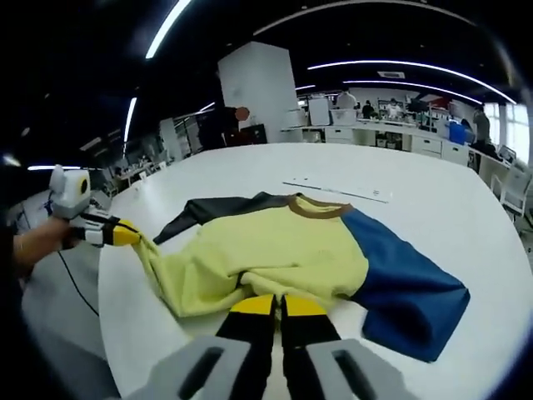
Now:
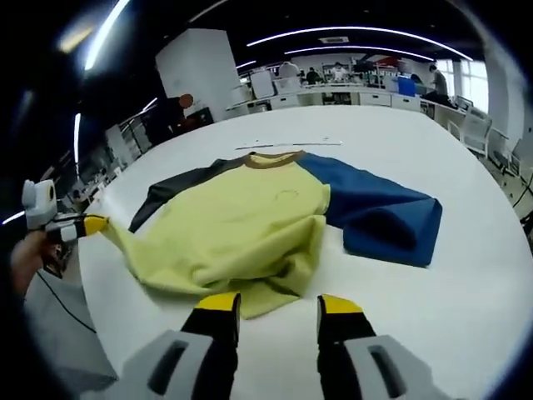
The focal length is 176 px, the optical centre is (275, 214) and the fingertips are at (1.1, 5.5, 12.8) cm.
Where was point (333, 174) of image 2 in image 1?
[375, 243]
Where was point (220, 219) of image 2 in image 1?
[251, 264]
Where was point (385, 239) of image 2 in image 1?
[403, 330]
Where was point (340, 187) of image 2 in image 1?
[379, 262]
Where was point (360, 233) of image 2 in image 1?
[382, 320]
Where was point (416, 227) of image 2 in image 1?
[436, 326]
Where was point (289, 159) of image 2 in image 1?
[335, 213]
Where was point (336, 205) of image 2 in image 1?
[369, 282]
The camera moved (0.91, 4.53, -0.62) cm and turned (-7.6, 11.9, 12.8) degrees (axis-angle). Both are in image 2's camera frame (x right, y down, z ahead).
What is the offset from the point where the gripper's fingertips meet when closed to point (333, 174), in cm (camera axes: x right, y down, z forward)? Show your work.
Match in image 1: (375, 243)
Lens distortion: too large to triangulate
Depth: about 26.5 cm
Right of the camera: about 9.3 cm
Down from the camera: about -6.3 cm
Offset = (right, down, depth) - fingertips = (9.3, -6.3, 26.5) - (1.1, 5.5, 12.8) = (8.2, -11.8, 13.7) cm
Is that point where the fingertips would close? no
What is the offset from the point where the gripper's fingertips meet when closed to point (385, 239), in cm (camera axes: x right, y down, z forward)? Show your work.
Match in image 1: (403, 330)
Lens distortion: too large to triangulate
Depth: about 15.8 cm
Right of the camera: about 11.5 cm
Down from the camera: about 2.7 cm
Offset = (right, down, depth) - fingertips = (11.5, 2.7, 15.8) - (1.1, 5.5, 12.8) = (10.4, -2.8, 3.0) cm
Is that point where the fingertips would close? no
